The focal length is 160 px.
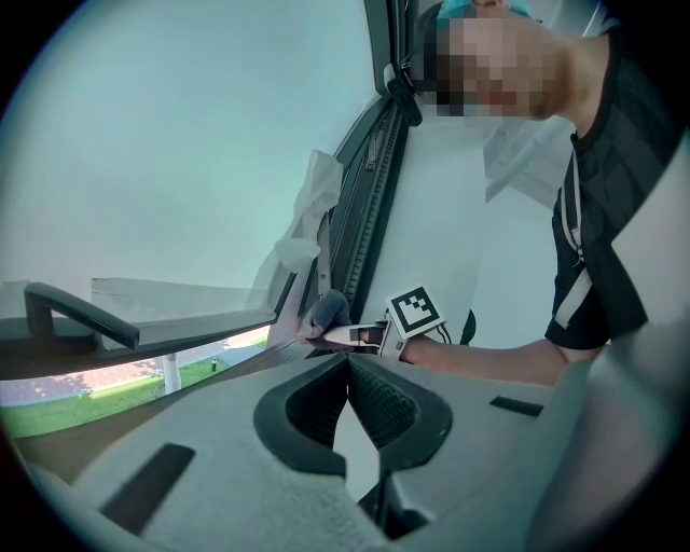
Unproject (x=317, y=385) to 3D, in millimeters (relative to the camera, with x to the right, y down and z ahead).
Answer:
(-14, 56, 72)

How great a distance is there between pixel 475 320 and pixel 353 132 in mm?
642

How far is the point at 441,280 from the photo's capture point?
35.4 centimetres

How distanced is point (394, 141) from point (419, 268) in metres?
0.375

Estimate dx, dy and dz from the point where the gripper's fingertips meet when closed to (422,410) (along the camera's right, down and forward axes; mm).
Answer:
(22, -1, -62)

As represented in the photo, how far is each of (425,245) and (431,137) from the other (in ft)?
1.243

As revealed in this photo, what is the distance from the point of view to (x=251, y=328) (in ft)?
0.941

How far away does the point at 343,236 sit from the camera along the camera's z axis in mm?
386

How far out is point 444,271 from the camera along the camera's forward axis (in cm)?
35.4

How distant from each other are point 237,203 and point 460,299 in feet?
1.611

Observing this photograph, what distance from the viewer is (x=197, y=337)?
0.176m

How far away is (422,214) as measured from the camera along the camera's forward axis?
38.2cm

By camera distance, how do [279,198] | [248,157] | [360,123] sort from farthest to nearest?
[360,123], [279,198], [248,157]

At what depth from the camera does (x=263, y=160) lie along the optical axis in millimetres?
222

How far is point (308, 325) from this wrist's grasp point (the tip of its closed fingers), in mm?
166

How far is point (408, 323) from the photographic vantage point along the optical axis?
0.692 feet

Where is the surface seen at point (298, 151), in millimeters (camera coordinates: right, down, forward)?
(-95, -251, 279)

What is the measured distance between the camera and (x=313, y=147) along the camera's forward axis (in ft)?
1.013

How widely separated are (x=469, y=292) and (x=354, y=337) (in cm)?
30.2

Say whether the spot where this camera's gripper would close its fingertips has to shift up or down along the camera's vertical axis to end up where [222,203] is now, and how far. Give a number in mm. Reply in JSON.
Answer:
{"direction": "up", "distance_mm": 156}

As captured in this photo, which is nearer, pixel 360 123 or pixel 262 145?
pixel 262 145

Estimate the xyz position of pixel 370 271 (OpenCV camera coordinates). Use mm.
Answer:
(62, -7, 386)

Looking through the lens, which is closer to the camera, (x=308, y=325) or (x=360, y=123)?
(x=308, y=325)

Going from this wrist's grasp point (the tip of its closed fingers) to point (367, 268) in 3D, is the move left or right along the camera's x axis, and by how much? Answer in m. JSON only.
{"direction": "right", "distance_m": 0.045}

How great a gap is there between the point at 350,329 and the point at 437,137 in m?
0.619

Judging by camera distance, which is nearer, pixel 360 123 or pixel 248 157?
pixel 248 157

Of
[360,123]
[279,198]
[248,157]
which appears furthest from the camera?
[360,123]
